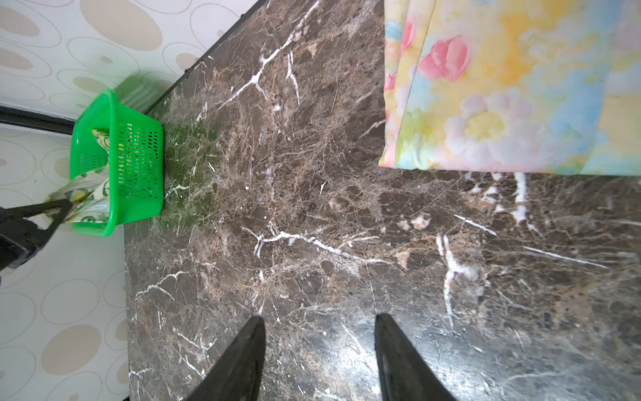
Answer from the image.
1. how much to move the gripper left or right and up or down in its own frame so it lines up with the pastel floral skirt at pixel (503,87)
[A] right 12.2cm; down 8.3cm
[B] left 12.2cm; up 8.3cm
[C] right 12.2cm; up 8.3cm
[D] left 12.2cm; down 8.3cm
C
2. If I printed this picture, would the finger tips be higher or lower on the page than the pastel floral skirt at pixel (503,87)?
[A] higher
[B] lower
B
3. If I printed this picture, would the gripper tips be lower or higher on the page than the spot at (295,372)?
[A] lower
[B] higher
B
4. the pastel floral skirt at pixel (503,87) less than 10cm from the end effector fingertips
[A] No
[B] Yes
A
